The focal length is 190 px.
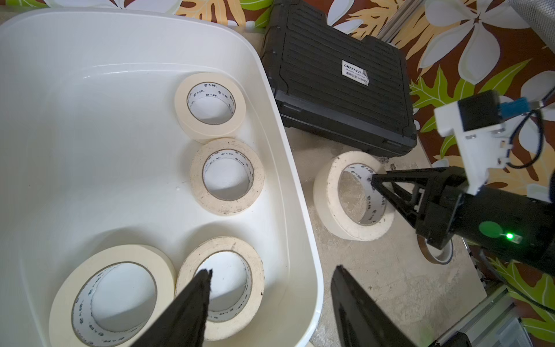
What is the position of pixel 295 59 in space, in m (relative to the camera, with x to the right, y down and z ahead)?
(0.040, -0.202, 0.377)

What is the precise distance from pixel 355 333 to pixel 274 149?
0.859 feet

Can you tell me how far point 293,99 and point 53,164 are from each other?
0.36 metres

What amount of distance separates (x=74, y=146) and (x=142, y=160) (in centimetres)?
8.8

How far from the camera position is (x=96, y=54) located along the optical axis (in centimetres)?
29.7

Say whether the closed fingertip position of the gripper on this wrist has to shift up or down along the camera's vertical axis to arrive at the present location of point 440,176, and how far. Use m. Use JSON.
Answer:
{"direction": "up", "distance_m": 0.044}

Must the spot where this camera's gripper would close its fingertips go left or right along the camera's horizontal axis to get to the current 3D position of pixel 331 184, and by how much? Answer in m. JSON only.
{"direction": "right", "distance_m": 0.072}

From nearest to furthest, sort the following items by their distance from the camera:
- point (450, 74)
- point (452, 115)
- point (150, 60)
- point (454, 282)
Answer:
point (452, 115) < point (150, 60) < point (454, 282) < point (450, 74)

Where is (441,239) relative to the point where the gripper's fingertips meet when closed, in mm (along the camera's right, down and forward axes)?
(170, 16, 104)

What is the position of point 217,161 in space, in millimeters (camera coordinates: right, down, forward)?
(-102, -15, 344)

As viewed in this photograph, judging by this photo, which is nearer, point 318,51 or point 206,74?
point 206,74

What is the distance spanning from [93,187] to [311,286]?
330 millimetres

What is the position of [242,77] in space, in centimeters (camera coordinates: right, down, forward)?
(-6.3, -16.6, 37.2)

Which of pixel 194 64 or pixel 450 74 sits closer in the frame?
pixel 194 64

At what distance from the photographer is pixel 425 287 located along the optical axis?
1.350ft

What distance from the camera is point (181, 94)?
32.1 cm

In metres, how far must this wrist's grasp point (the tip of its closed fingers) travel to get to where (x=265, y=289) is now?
0.25

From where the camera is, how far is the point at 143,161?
306mm

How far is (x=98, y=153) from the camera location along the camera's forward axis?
290 mm

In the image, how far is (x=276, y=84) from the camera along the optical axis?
34.1 cm

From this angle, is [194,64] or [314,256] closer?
[314,256]

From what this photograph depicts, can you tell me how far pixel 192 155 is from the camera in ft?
1.09

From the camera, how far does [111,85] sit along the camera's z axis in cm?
32.1

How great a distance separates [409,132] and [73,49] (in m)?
0.60

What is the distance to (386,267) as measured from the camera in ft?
1.30

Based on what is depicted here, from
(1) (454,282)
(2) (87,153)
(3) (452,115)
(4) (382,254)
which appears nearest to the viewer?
(3) (452,115)

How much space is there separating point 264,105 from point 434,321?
52.3cm
